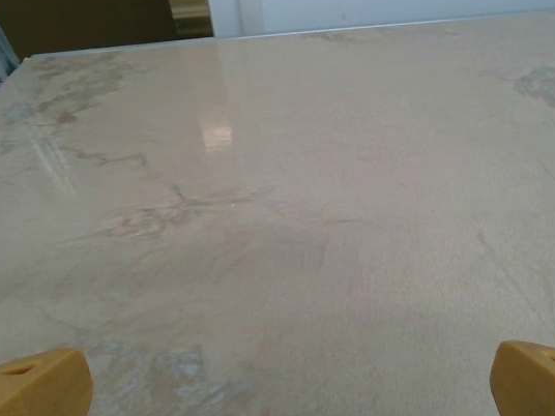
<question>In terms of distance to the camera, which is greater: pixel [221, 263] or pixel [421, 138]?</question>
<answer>Pixel [421, 138]</answer>
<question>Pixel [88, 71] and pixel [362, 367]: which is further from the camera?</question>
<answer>Pixel [88, 71]</answer>
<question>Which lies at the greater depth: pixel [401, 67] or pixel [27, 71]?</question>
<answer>Pixel [27, 71]</answer>
